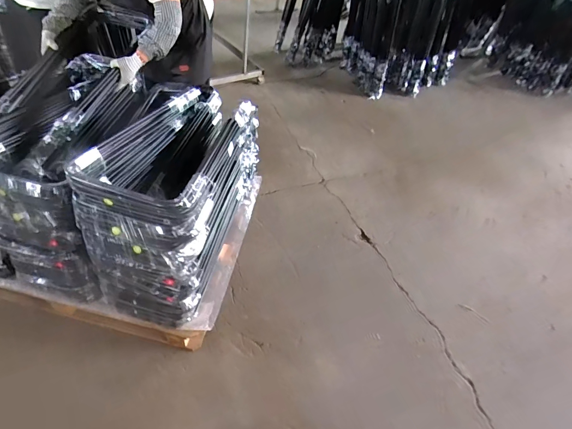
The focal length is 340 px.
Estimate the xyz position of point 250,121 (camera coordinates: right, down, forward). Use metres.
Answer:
(-0.165, -0.416, 1.522)

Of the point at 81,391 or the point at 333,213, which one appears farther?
the point at 333,213

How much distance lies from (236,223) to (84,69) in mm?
1031

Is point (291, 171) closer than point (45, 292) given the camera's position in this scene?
No

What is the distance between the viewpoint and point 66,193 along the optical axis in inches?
37.15

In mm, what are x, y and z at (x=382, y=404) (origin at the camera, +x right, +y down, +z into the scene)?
(363, 722, 1333)

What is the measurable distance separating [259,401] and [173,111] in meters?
1.178

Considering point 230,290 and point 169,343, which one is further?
point 230,290

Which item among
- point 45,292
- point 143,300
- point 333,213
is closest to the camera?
point 143,300

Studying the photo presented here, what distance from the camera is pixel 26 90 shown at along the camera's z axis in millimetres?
1211

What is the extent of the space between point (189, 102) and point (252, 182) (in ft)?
1.723

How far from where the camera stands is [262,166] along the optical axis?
86.64 inches

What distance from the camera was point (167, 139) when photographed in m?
1.349

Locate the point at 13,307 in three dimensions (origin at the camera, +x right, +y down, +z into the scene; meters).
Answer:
(-1.206, 0.410, 1.396)

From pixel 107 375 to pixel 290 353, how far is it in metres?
0.734

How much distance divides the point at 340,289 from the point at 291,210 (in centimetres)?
57.6

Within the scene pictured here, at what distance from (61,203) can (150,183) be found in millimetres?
314

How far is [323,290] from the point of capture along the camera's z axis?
1591 mm

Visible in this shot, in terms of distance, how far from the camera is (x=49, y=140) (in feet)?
3.547

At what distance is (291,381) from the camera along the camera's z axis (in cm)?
133.4

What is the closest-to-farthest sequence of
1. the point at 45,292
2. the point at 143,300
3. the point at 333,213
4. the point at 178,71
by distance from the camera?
the point at 143,300 → the point at 45,292 → the point at 178,71 → the point at 333,213

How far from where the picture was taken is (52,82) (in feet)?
4.469

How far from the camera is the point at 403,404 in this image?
132.6 cm
